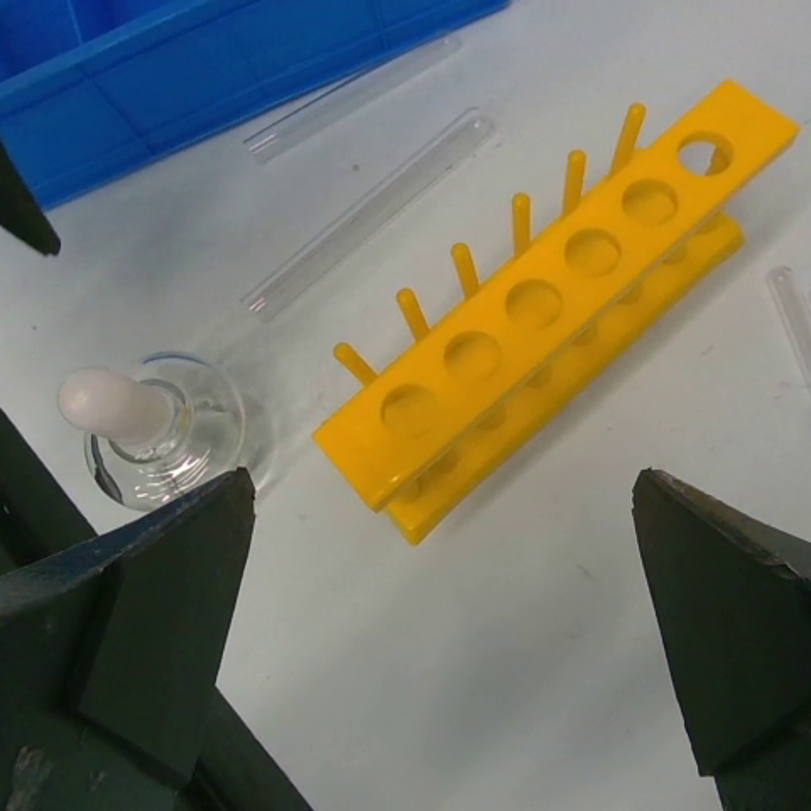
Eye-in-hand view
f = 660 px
Suppose the photo fades out column by column, beginning on the left. Is the blue tray near (95,85) gone before the middle of the picture?
yes
If a grasp were aimed at the exact centre of this view, on which side of the gripper would the blue tray near (95,85) be, right or left?
left
